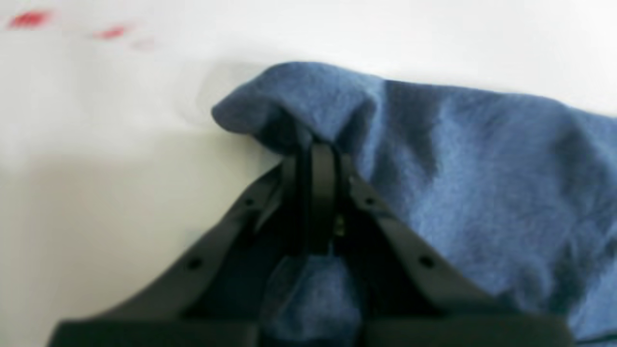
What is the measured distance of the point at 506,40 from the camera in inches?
5.82

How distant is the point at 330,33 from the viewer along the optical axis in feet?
0.45

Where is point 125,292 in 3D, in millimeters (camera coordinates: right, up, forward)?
(-79, -49, 109)

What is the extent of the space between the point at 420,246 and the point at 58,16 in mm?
185

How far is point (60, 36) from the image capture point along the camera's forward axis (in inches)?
4.75

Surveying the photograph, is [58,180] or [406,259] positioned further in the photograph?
[58,180]

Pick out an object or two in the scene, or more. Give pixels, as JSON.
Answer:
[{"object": "T-shirt", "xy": [458, 168]}]

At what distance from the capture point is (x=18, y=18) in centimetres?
11.9

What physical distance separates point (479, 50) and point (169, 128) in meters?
0.17

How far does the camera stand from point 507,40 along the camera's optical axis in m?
0.15

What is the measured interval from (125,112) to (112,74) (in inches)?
0.80

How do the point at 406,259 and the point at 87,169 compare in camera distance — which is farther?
the point at 87,169

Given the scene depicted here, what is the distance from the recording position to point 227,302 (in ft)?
0.22

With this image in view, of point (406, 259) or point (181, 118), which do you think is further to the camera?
point (181, 118)

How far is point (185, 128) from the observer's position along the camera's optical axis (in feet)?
0.40

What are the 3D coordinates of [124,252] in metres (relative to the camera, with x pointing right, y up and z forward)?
(-0.081, -0.032, 0.111)

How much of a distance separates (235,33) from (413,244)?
0.13 m

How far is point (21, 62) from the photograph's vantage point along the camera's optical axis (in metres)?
0.12
